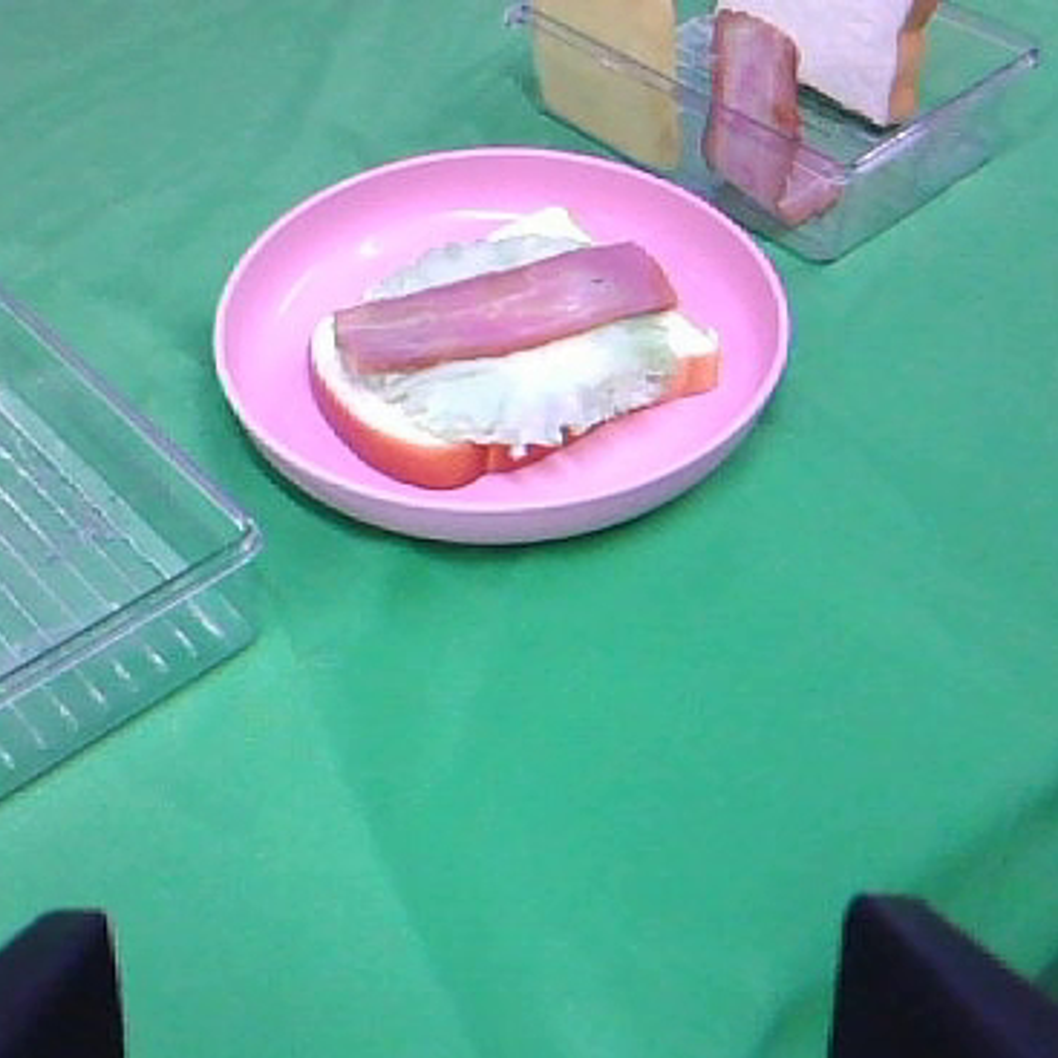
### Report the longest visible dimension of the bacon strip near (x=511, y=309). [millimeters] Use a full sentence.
Based on the photo, the length of the bacon strip near (x=511, y=309) is estimated at 125 mm.

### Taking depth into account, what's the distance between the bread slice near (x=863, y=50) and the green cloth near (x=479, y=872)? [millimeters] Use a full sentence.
From the bread slice near (x=863, y=50) to the green cloth near (x=479, y=872) it is 431 mm.

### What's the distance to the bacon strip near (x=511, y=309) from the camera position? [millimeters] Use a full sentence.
Seen from the camera, the bacon strip near (x=511, y=309) lies at a depth of 523 mm.

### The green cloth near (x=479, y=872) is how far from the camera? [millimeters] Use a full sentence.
From where the picture was taken, the green cloth near (x=479, y=872) is about 407 mm away.

